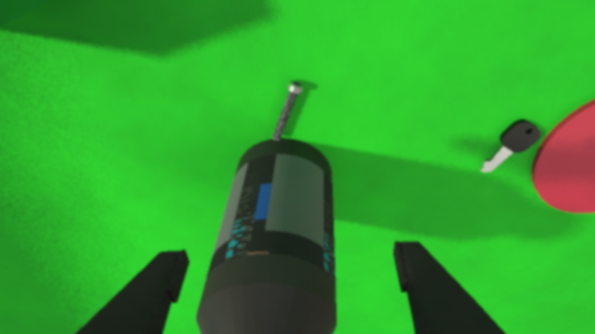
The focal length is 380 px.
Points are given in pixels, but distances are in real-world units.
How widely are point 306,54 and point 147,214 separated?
0.503ft

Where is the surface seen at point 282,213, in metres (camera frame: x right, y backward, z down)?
(-0.006, -0.173, 0.020)

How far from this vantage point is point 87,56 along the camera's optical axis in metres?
0.192

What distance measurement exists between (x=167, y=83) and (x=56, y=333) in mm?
286

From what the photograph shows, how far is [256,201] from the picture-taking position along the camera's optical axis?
18.0 centimetres

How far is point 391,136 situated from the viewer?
0.695 feet

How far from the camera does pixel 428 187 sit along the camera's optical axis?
235 mm

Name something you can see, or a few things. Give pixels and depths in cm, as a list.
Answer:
- bottle (272, 269): 15.1 cm
- bolt (288, 107): 19.7 cm
- key (512, 142): 20.5 cm

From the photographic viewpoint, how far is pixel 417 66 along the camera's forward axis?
0.184 meters

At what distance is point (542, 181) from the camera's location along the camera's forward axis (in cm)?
22.2

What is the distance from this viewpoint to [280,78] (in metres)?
0.193

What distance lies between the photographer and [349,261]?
28.6cm

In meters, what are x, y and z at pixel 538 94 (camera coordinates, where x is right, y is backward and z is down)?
(0.127, -0.189, -0.038)
